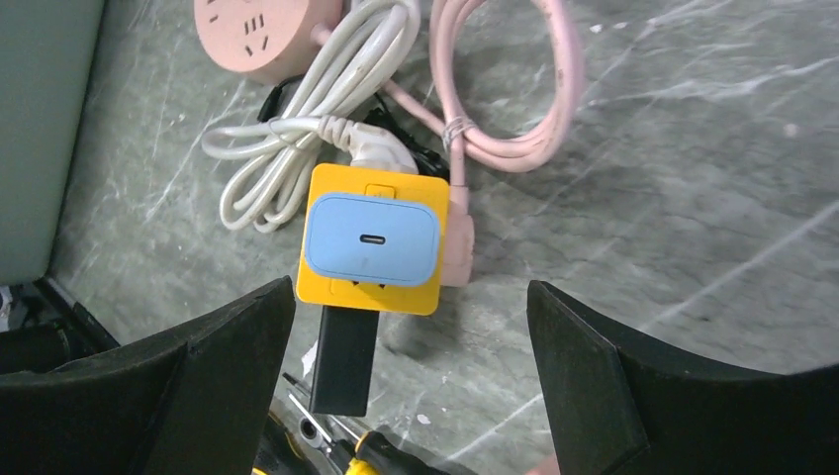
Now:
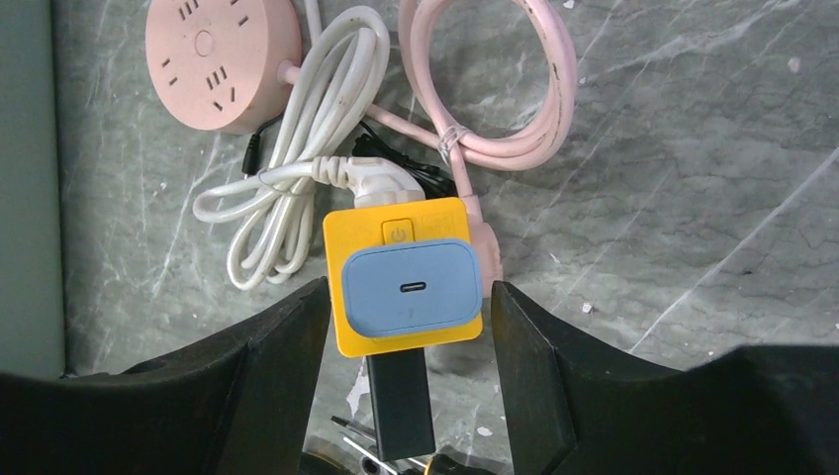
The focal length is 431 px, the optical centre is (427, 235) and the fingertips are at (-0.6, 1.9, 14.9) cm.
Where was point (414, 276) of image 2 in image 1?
[377, 229]
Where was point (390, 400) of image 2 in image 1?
[334, 351]
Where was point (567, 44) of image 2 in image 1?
[576, 54]
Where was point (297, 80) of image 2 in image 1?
[327, 42]
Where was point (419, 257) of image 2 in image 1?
[387, 214]
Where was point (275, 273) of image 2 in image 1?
[263, 221]
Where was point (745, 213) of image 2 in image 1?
[715, 261]
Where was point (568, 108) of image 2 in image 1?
[566, 116]
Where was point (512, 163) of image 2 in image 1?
[507, 164]
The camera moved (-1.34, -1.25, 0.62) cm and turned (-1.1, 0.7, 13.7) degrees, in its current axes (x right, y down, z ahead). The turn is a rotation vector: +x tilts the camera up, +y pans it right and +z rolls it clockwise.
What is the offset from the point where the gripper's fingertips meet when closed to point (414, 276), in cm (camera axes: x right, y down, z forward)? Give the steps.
In image 1: (377, 229)
Lens distortion: small
Without the rotation = (377, 229) rotated by (1.1, -0.7, -13.7) degrees = (371, 233)
Disparity in x = 371 - 414 = -43 px
Pixels from centre = 371 - 427 = -56 px
Depth = (focal length * move right - pixels from centre * move ahead) / disparity = (431 * (-1.34) - (-56) * 0.62) / (-43) = (-577.54 - (-34.72)) / (-43) = -542.82 / (-43) = 12.6 cm
Right of the camera = (x - centre x) * depth / focal length = (414 - 427) * 12.6 / 431 = -0.4 cm
Down from the camera = (y - centre y) * depth / focal length = (276 - 235) * 12.6 / 431 = 1.2 cm
Offset = (right, down, depth) - fingertips = (-0.4, 1.2, 12.6) - (-0.6, 1.9, 14.9) = (0.2, -0.7, -2.3) cm
Between the fingers? no
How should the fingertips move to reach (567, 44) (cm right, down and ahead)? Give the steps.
In image 1: (576, 54)
Lens distortion: small
Without the rotation = (576, 54) rotated by (1.1, -0.7, -13.7) degrees = (523, 15)
Disparity in x = 523 - 567 = -44 px
Pixels from centre = 523 - 427 = 96 px
Depth = (focal length * move right - pixels from centre * move ahead) / disparity = (431 * (-1.34) - 96 * 0.62) / (-44) = (-577.54 - 59.52) / (-44) = -637.06 / (-44) = 14.5 cm
Right of the camera = (x - centre x) * depth / focal length = (567 - 427) * 14.5 / 431 = 4.7 cm
Down from the camera = (y - centre y) * depth / focal length = (44 - 235) * 14.5 / 431 = -6.4 cm
Offset = (right, down, depth) - fingertips = (4.7, -6.4, 14.5) - (-0.6, 1.9, 14.9) = (5.3, -8.3, -0.4) cm
Between the fingers? no
